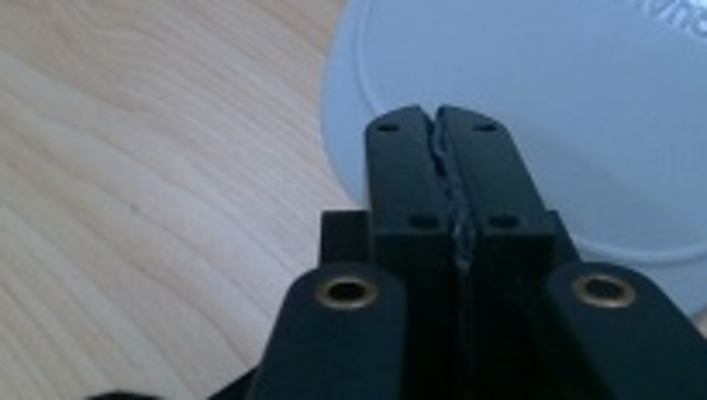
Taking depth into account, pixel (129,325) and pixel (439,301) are 0.16 m apart.
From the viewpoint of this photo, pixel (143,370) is 0.22 m away.
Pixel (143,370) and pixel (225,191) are 0.07 m apart.
